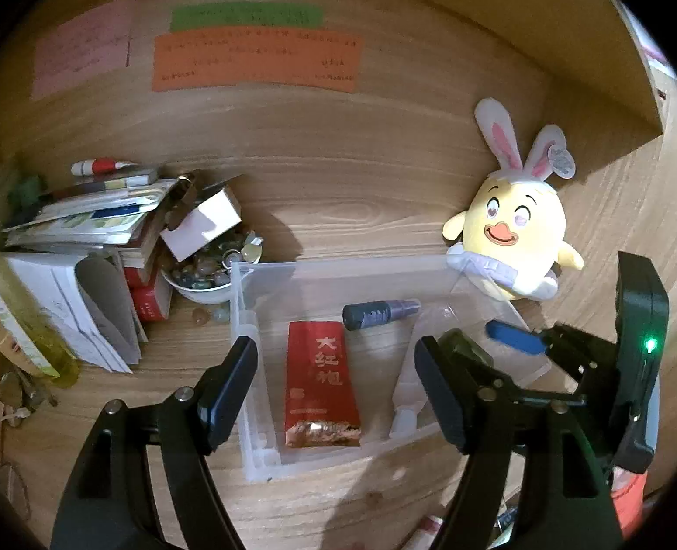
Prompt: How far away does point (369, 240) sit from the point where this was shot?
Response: 378 millimeters.

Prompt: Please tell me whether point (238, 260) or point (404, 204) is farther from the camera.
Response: Point (404, 204) is deeper.

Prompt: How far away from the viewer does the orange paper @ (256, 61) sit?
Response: Its depth is about 185 millimeters.

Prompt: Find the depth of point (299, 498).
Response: It's about 147 millimeters away.

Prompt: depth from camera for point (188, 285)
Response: Roughly 215 millimeters from the viewpoint.

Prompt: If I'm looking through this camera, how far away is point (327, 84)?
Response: 222 millimeters or so.

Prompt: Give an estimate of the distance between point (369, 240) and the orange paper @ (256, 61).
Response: roughly 274 millimeters

